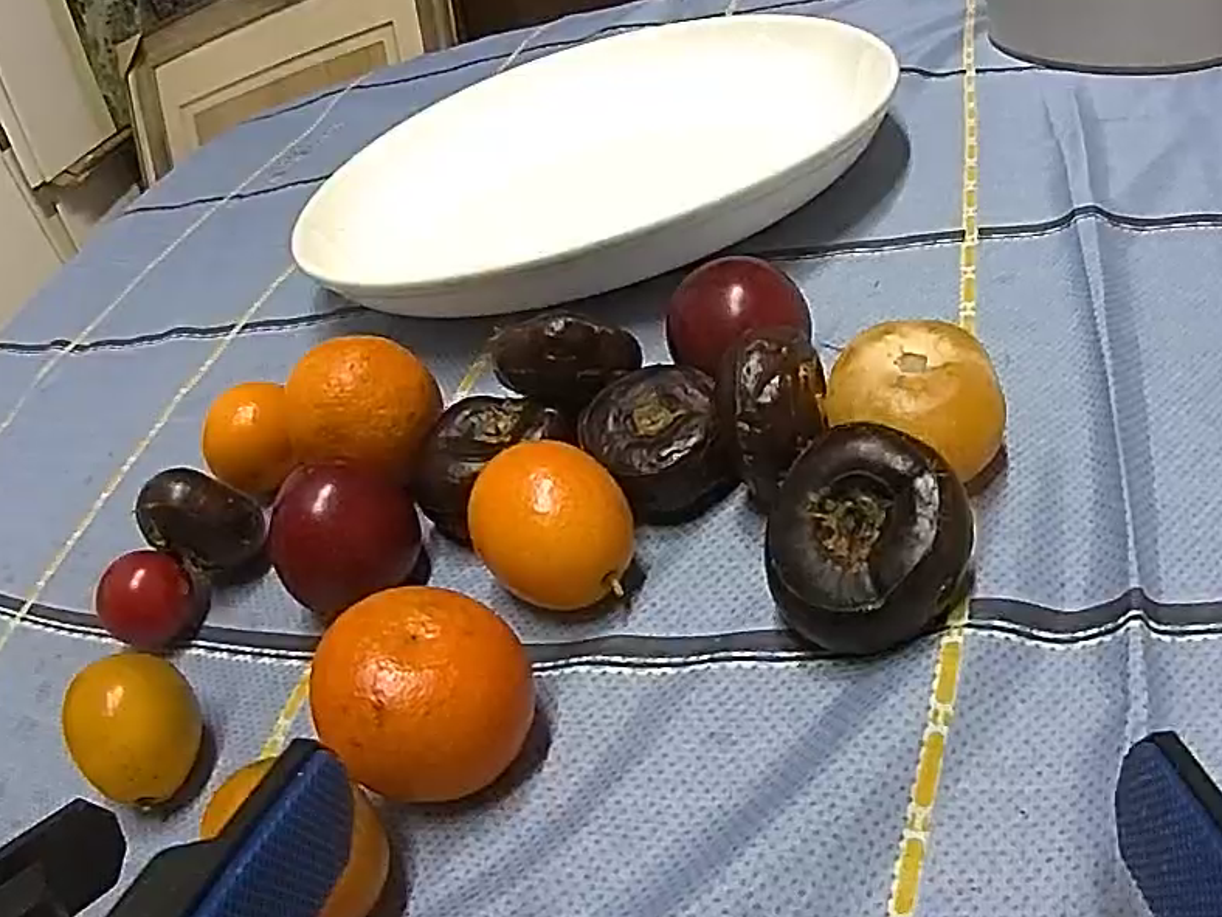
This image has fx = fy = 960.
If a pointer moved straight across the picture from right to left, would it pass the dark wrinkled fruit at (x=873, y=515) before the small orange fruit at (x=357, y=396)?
yes
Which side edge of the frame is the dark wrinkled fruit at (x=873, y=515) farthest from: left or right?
left
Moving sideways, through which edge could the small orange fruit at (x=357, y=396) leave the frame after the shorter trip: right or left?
left
